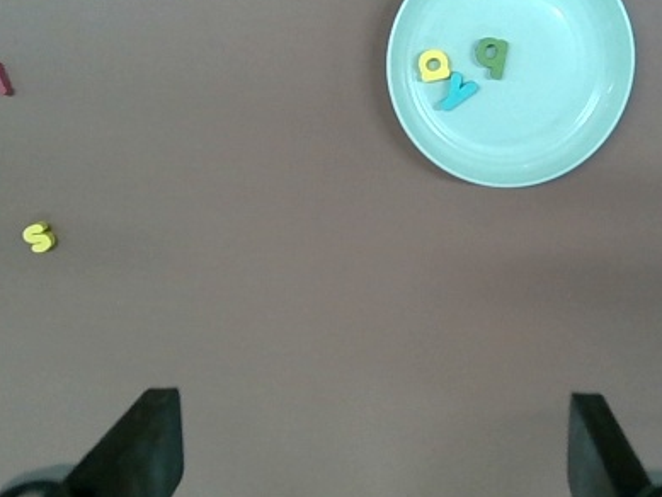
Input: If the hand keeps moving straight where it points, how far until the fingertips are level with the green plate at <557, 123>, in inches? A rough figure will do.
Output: About 16 in.
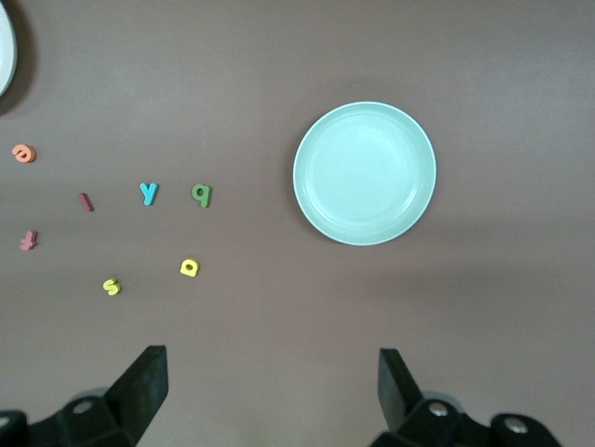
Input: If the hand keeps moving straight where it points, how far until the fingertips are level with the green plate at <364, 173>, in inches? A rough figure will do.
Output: About 14 in.
